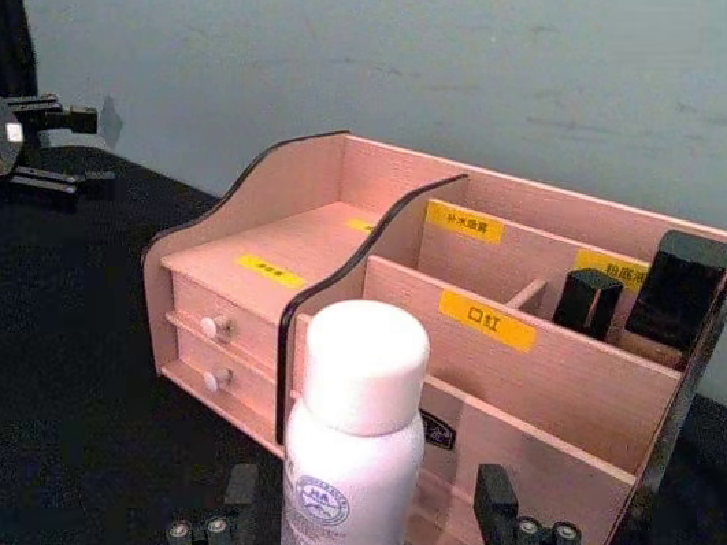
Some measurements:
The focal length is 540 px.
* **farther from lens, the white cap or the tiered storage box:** The tiered storage box.
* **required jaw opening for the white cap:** 1.3 inches.
